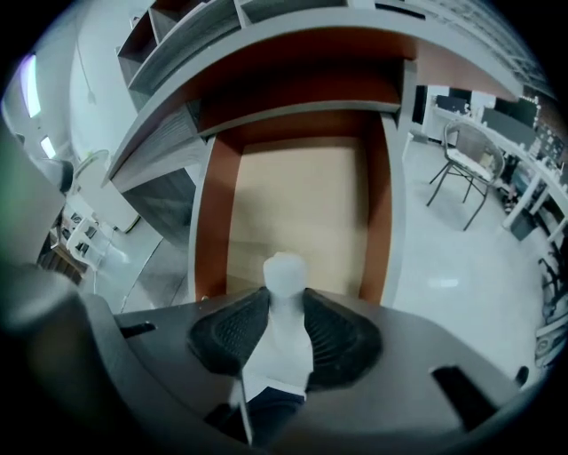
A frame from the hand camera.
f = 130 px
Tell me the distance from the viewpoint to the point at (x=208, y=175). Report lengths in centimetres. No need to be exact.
That's 13 cm.
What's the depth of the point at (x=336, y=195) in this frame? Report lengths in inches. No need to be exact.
The camera is 5 in from the point at (x=336, y=195).
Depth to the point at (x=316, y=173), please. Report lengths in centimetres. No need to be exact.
Roughly 15 cm.
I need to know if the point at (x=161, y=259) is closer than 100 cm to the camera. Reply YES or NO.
YES
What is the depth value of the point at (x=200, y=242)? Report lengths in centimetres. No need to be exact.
I'd estimate 13 cm.
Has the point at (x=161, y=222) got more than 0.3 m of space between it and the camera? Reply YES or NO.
YES
